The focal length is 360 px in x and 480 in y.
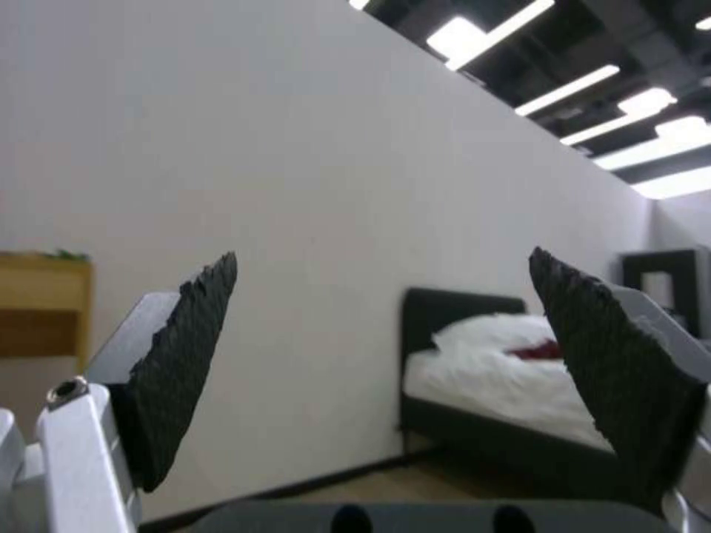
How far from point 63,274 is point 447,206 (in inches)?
82.51

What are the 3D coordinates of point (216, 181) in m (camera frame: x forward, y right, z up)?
(1.617, -0.626, 0.288)

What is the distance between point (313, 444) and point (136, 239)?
43.25 inches

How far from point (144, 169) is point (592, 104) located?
6.368m

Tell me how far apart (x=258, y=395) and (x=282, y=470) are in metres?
0.310

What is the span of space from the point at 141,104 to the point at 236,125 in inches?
15.02

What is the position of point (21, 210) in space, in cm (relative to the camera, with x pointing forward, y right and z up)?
(125.0, -115.8, 14.8)

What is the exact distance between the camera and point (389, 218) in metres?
2.187

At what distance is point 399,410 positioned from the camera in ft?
7.225

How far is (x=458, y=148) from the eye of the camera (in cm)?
257.0

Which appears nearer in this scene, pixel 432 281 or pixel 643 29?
pixel 432 281

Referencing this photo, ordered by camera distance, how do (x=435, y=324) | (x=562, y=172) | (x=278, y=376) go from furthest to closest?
(x=562, y=172), (x=435, y=324), (x=278, y=376)

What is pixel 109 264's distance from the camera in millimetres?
1387

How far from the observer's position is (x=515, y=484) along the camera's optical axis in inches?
72.46

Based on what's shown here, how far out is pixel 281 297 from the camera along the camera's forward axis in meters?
1.787

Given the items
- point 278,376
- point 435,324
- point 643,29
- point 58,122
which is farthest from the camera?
point 643,29

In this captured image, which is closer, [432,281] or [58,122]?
[58,122]

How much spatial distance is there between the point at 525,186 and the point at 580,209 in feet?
3.179

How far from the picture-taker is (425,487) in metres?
1.926

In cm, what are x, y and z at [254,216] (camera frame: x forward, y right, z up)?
(171.2, -48.3, 18.1)

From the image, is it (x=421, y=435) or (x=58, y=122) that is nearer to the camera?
(x=58, y=122)

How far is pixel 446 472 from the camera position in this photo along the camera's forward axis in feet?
6.802

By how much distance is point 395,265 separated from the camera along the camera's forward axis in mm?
2203
